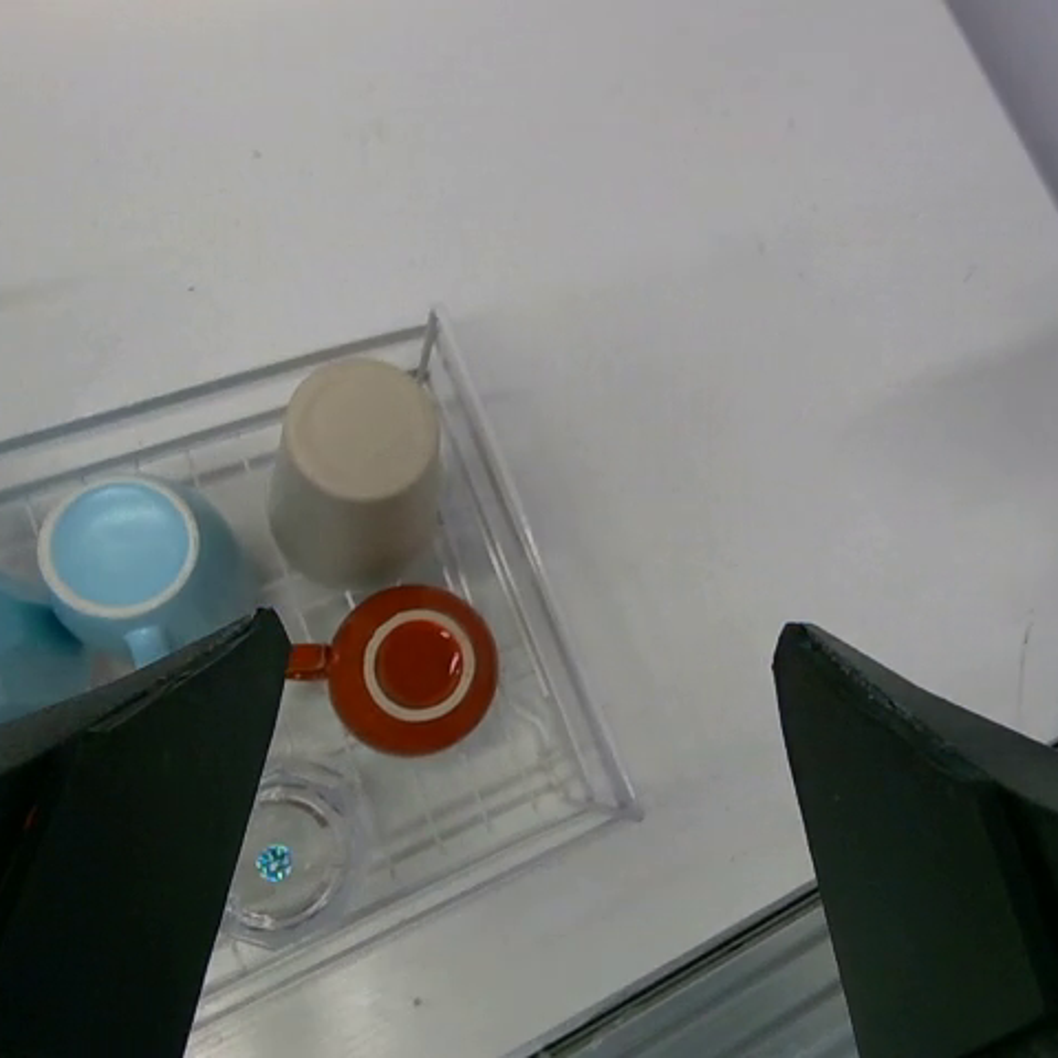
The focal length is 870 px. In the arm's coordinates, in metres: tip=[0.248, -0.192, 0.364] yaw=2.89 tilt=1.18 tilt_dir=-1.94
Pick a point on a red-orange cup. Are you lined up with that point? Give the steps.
Red-orange cup: pixel (413, 668)
Where the gripper would land if it went straight down: (399, 725)
Offset right in the image ≈ 0.004 m
Offset up in the image ≈ 0.025 m
Image right, in the arm's axes = (cos(yaw), sin(yaw)) = (cos(2.89), sin(2.89)) = (-0.969, 0.249)
Image up, in the arm's axes = (-sin(yaw), cos(yaw)) = (-0.249, -0.969)
Move = offset right × image right + offset up × image up = 0.004 × (-0.969, 0.249) + 0.025 × (-0.249, -0.969) = (-0.010, -0.023) m
New position = tip + move = (0.248, -0.192) + (-0.010, -0.023) = (0.238, -0.215) m
Length of the move = √((-0.010)² + (-0.023)²) = 0.025 m
Lined up (within 0.02 m)? 0.025 ≥ 0.02, so no
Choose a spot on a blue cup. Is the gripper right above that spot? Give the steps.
Blue cup: pixel (120, 549)
Where the gripper would land if it went straight down: (399, 725)
Offset right in the image ≈ -0.115 m
Offset up in the image ≈ 0.059 m
Image right, in the arm's axes = (cos(yaw), sin(yaw)) = (cos(2.89), sin(2.89)) = (-0.969, 0.249)
Image up, in the arm's axes = (-sin(yaw), cos(yaw)) = (-0.249, -0.969)
Move = offset right × image right + offset up × image up = -0.115 × (-0.969, 0.249) + 0.059 × (-0.249, -0.969) = (0.097, -0.086) m
New position = tip + move = (0.248, -0.192) + (0.097, -0.086) = (0.345, -0.278) m
Length of the move = √(0.097² + (-0.086)²) = 0.130 m
Lined up (within 0.02 m)? 0.130 ≥ 0.02, so no
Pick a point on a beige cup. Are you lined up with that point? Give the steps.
Beige cup: pixel (355, 463)
Where the gripper would land if it went straight down: (399, 725)
Offset right in the image ≈ -0.029 m
Offset up in the image ≈ 0.095 m
Image right, in the arm's axes = (cos(yaw), sin(yaw)) = (cos(2.89), sin(2.89)) = (-0.969, 0.249)
Image up, in the arm's axes = (-sin(yaw), cos(yaw)) = (-0.249, -0.969)
Move = offset right × image right + offset up × image up = -0.029 × (-0.969, 0.249) + 0.095 × (-0.249, -0.969) = (0.004, -0.099) m
New position = tip + move = (0.248, -0.192) + (0.004, -0.099) = (0.252, -0.291) m
Length of the move = √(0.004² + (-0.099)²) = 0.099 m
Lined up (within 0.02 m)? 0.099 ≥ 0.02, so no
